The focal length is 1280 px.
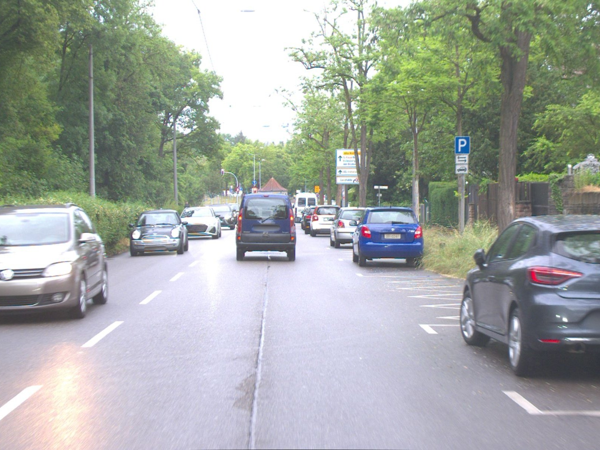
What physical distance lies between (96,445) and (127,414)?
1.18 meters

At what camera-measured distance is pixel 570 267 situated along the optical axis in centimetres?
1110

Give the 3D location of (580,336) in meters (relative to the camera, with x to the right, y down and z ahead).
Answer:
(2.39, 0.94, 10.94)

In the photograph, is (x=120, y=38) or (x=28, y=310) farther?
(x=120, y=38)

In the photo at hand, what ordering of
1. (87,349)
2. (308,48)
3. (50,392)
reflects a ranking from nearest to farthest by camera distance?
(50,392)
(87,349)
(308,48)

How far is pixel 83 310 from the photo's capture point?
698 inches

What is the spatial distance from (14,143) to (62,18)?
10.4 m

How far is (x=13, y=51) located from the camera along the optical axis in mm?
51945

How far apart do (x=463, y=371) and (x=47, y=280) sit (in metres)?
7.08

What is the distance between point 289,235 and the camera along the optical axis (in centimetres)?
3377

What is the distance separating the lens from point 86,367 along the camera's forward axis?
39.8 ft

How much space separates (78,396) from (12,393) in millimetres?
637

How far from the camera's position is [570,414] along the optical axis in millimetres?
9584

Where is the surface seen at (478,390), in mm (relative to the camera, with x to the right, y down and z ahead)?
(1520, 1402, 10966)

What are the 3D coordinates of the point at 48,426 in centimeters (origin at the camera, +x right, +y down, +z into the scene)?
(-172, 138, 881)

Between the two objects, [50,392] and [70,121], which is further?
[70,121]

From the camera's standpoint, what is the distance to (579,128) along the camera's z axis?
4306cm

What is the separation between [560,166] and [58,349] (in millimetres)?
30672

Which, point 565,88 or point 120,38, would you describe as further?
point 120,38

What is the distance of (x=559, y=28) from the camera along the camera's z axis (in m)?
24.1

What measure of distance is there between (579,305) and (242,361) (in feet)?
11.1

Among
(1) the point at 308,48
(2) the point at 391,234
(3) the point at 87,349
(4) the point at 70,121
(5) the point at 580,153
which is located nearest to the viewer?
(3) the point at 87,349

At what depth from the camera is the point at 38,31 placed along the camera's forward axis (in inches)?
2046
